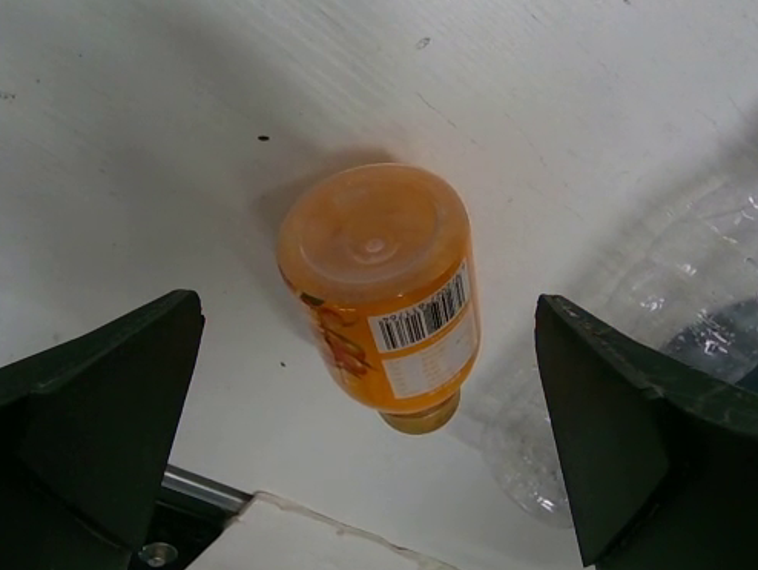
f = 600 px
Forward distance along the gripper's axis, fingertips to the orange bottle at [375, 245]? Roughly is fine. About 4 centimeters along the axis.
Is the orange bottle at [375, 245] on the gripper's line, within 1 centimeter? nope
